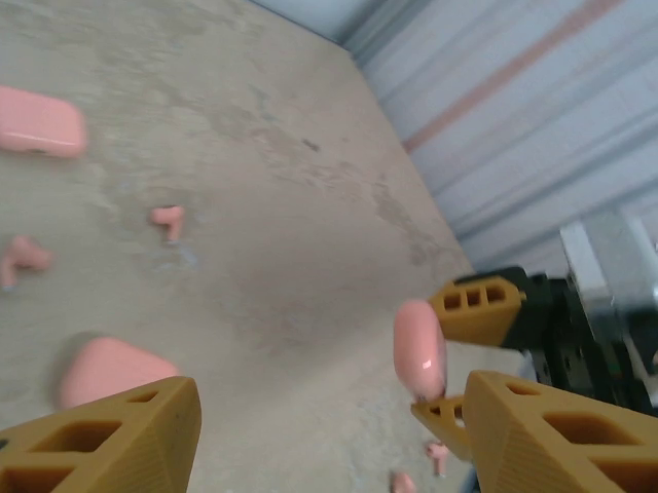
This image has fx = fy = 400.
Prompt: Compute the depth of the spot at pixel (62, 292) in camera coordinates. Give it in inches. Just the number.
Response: 9.4

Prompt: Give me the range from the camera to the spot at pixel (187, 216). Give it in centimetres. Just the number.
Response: 33.3

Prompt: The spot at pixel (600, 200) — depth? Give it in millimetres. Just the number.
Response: 681

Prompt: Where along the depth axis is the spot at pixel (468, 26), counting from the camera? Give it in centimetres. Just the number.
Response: 76.6

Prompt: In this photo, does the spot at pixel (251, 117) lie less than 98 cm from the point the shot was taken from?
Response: Yes

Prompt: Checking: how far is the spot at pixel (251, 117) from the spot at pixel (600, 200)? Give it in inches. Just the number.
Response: 23.8

